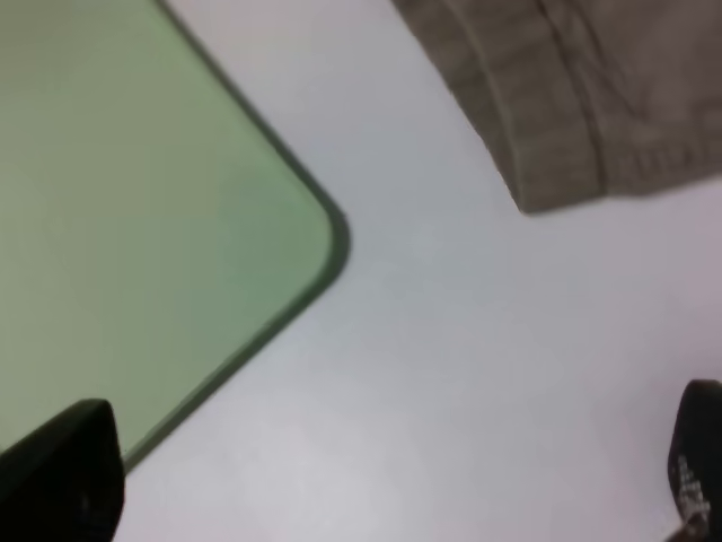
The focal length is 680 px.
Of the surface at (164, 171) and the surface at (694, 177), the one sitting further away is the surface at (164, 171).
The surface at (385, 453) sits 0.34 meters from the camera.
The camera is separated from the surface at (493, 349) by 0.33 meters.
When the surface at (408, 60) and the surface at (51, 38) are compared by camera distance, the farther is the surface at (51, 38).
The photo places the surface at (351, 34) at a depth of 0.40 meters.
